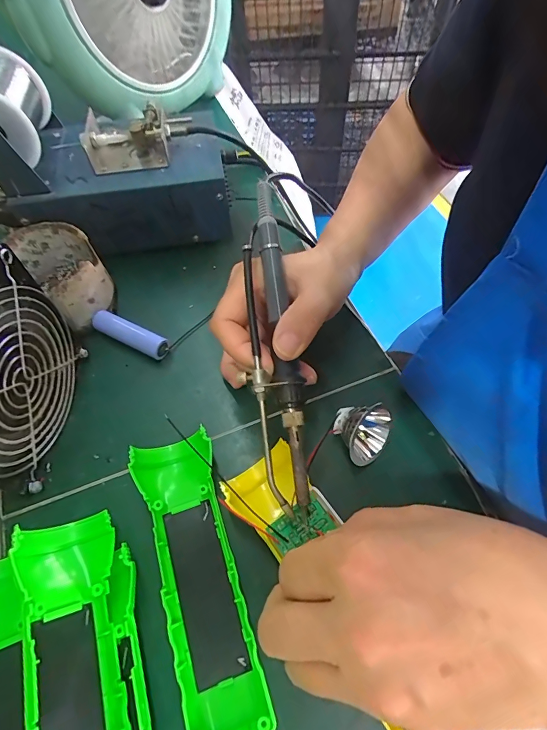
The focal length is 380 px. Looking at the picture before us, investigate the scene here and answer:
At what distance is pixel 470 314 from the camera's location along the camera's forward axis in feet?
0.617

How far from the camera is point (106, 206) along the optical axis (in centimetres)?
32.1

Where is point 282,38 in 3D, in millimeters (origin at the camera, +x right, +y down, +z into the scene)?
(24, -876, 1022)

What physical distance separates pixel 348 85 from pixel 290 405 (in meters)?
1.251

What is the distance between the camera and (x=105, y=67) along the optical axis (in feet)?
1.230

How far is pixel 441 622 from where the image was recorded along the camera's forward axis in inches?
5.13

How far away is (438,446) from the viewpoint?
272 mm

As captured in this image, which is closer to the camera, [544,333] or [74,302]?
[544,333]

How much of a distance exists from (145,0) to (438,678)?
0.585m

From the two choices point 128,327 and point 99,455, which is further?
point 128,327

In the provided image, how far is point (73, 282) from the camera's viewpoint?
0.936 feet

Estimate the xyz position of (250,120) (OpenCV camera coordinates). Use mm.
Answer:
(-65, -700, 1092)

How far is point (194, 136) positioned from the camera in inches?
13.23

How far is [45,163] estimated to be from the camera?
0.314m

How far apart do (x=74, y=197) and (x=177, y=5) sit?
354 mm

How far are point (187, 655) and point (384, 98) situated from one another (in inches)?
54.24

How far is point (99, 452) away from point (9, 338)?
3.84 inches

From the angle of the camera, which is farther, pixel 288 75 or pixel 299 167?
pixel 299 167

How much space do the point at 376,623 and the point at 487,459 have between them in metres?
0.120

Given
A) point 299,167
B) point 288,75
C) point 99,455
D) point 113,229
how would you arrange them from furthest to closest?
point 299,167 > point 288,75 > point 113,229 > point 99,455

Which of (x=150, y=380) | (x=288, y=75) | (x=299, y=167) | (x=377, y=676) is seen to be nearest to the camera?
(x=377, y=676)

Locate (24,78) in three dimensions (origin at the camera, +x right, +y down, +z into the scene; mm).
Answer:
(-197, -226, 301)

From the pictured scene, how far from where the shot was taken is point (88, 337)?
12.51 inches
